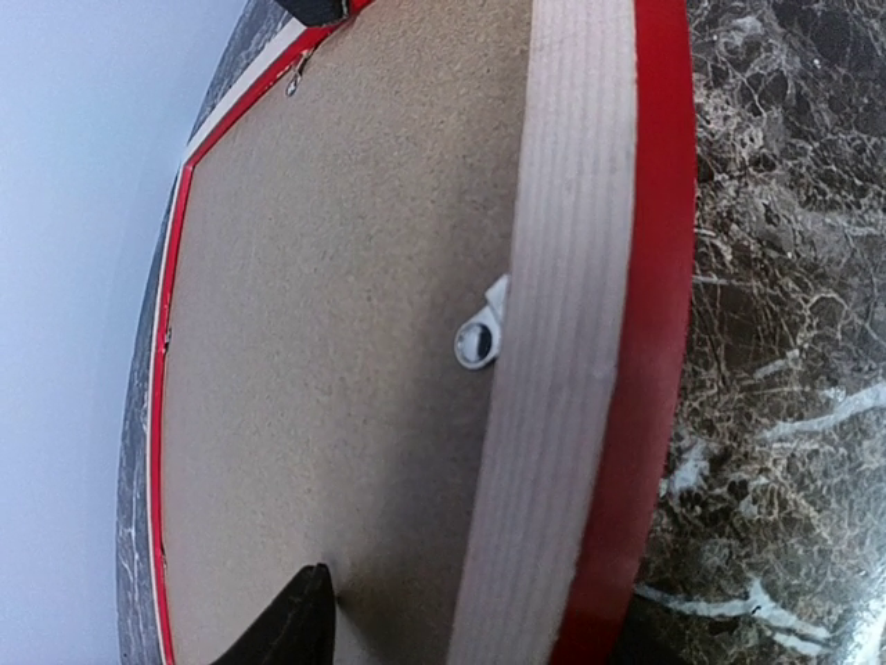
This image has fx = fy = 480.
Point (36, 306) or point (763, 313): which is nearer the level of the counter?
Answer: point (763, 313)
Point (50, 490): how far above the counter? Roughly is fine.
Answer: 87 millimetres
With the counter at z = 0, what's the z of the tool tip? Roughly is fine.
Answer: 57 millimetres
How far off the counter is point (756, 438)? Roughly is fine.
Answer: 0 millimetres
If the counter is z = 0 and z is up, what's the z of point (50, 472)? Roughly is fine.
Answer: 88 millimetres
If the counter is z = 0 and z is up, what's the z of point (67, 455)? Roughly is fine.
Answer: 65 millimetres
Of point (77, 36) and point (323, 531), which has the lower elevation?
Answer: point (323, 531)
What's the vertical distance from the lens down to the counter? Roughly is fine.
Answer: 135 millimetres
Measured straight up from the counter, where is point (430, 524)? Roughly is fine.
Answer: 69 millimetres
